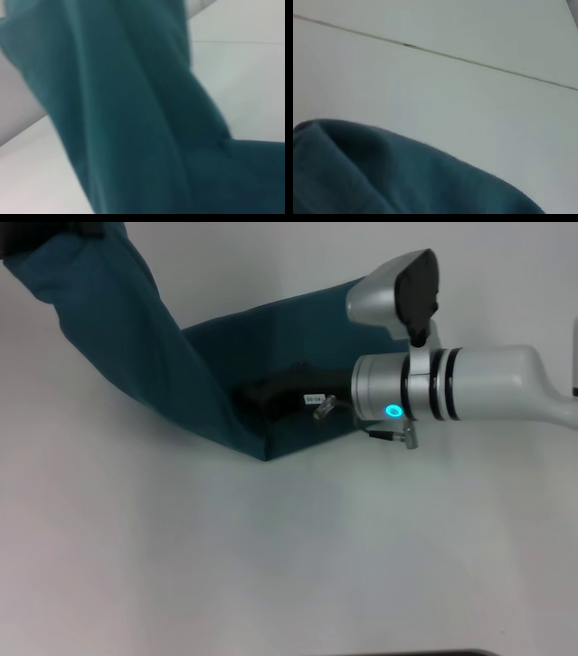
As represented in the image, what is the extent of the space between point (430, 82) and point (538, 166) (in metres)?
0.176

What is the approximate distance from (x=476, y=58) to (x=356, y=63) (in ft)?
0.664

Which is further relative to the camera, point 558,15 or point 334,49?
point 558,15

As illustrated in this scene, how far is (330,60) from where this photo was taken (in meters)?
0.497

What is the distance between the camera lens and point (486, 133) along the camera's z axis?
0.633 metres

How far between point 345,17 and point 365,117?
9.9cm

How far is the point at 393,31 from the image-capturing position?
1.918 feet

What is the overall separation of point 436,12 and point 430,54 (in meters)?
0.071

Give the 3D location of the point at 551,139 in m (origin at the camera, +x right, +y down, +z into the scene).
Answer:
(0.143, 0.040, 0.742)

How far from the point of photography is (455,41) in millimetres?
669

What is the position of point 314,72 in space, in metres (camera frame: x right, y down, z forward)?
(-0.095, -0.027, 0.477)

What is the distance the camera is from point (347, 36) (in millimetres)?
528

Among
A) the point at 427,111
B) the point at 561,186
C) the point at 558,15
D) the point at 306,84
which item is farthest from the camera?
the point at 558,15

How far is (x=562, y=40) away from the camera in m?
0.921

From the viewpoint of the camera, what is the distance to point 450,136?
580 mm

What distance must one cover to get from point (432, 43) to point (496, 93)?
0.105 meters

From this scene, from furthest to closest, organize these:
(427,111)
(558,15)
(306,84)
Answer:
(558,15)
(427,111)
(306,84)

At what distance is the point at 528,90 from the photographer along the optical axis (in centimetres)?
75.1

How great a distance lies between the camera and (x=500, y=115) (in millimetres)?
671

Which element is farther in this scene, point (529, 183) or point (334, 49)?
point (529, 183)

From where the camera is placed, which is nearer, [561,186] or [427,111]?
[427,111]

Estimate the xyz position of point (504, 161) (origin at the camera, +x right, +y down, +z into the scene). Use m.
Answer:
(0.072, 0.057, 0.633)

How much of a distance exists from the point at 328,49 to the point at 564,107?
41.1 centimetres
